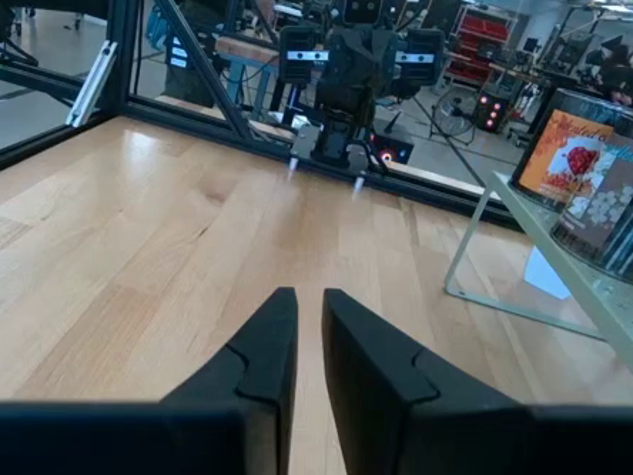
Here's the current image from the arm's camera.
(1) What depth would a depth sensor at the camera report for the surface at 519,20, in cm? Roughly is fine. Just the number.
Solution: 410
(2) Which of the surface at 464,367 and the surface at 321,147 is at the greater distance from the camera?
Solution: surface at 321,147
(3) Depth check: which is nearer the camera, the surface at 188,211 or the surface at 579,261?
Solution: surface at 579,261
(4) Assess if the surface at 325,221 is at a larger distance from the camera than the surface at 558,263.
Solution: yep
